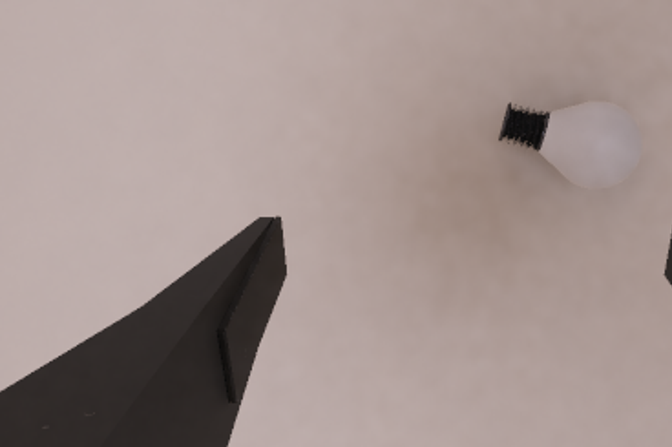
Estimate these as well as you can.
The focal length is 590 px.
Please report the distance between the fingertips and the bulb at <581, 141>. A rough figure will do. Answer in a sentence.
That's about 0.09 meters.
Measure the gap from the fingertips to the point at <472, 438>. A rough figure will do. Tell me briefly.
Estimated at 0.14 meters.
